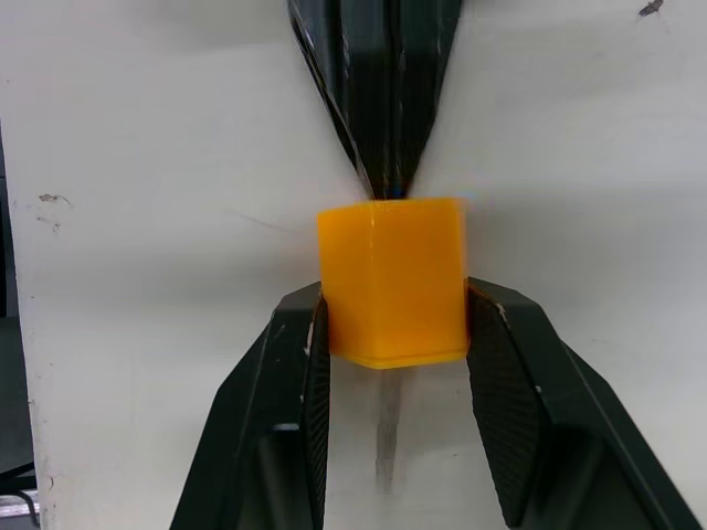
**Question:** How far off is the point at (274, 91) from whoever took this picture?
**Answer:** About 0.102 metres from the camera.

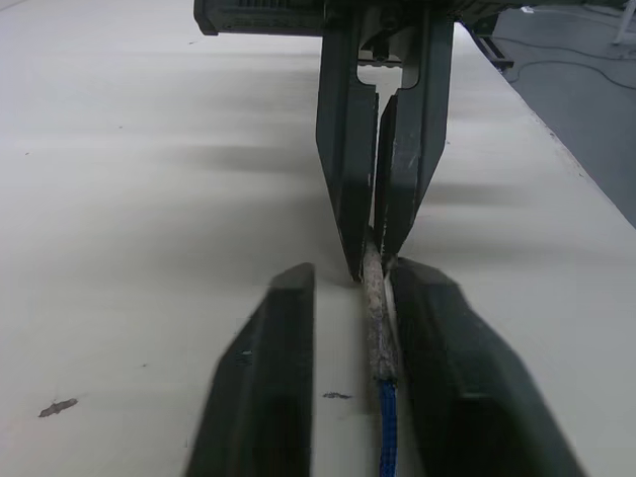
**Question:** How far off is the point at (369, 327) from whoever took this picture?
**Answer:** About 0.096 metres from the camera.

